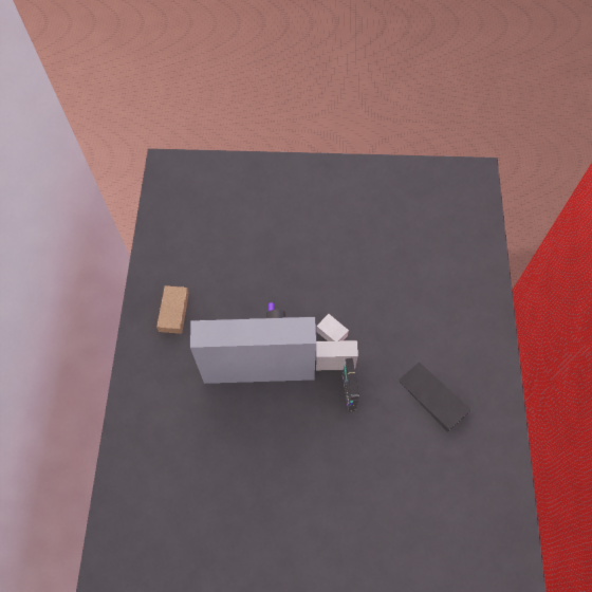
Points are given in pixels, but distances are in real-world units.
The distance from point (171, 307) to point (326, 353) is 28 cm.
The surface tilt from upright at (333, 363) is 0°.
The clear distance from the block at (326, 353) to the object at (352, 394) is 1 cm.
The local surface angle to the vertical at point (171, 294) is 90°.
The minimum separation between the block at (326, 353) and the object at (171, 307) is 23 cm.
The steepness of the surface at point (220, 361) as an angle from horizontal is 90°.
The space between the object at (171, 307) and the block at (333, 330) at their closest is 23 cm.
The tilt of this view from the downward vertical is 26°.
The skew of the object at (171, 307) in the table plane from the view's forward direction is 6°.
